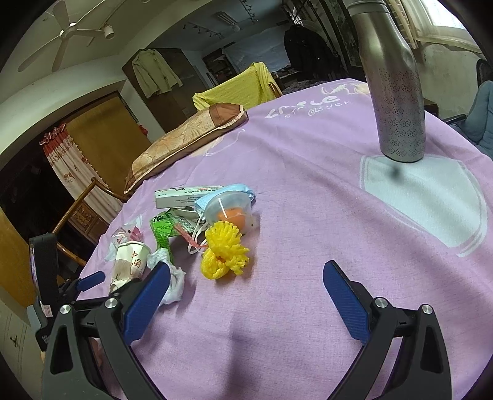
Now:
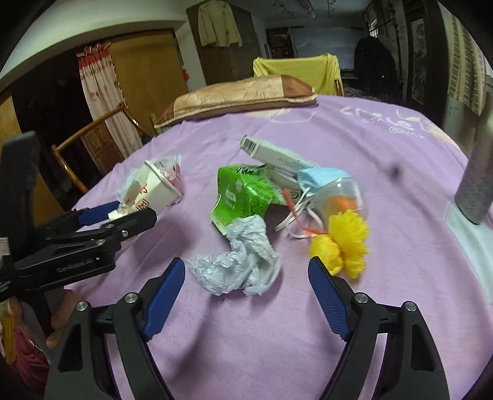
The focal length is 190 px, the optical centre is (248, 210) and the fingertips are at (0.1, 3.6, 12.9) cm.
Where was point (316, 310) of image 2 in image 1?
[216, 306]
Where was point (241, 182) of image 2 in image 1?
[154, 229]
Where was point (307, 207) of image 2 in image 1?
[206, 228]
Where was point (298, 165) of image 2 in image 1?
[193, 198]
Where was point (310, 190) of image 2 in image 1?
[203, 215]
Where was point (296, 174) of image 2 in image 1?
[193, 206]
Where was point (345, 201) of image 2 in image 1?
[225, 213]
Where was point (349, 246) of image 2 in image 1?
[217, 251]
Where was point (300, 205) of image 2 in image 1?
[198, 228]
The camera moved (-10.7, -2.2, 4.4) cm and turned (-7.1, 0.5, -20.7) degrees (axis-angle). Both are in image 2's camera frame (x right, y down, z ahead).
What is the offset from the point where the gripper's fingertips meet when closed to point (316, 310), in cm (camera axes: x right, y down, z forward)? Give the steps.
Match in image 1: (216, 306)
Lens distortion: too large to triangulate
Estimated depth ≈ 12.3 cm
Right of the camera ≈ 5.1 cm
Down from the camera ≈ 7.6 cm
Offset = (right, down, depth) - fingertips = (5.1, 7.6, 12.3) - (0.1, 3.6, 12.9) = (5.0, 4.0, -0.6) cm
Between the fingers? no
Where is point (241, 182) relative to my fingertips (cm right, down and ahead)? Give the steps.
Match in image 1: (154, 229)
Lens distortion: too large to triangulate
Estimated depth ≈ 16.6 cm
Right of the camera = (x - centre x) · depth / focal length = (241 - 248) · 16.6 / 190 = -0.6 cm
Down from the camera = (y - centre y) · depth / focal length = (182 - 210) · 16.6 / 190 = -2.4 cm
Offset = (right, down, depth) - fingertips = (-0.6, -2.4, 16.6) - (0.1, 3.6, 12.9) = (-0.7, -6.0, 3.7) cm
Between the fingers? no
